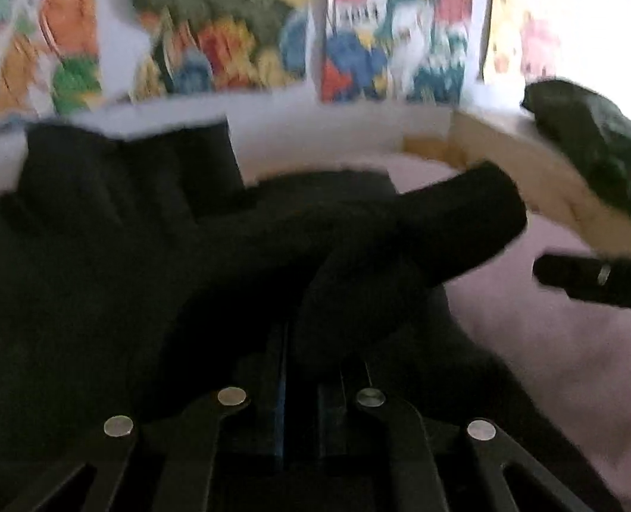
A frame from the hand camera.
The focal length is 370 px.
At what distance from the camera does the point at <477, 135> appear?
507 millimeters.

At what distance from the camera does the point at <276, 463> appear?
64 millimeters.

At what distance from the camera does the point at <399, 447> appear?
63 millimeters.

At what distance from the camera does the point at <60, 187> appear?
261 millimeters.

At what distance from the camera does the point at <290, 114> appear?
461 millimeters.

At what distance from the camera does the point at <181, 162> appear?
328 millimeters.

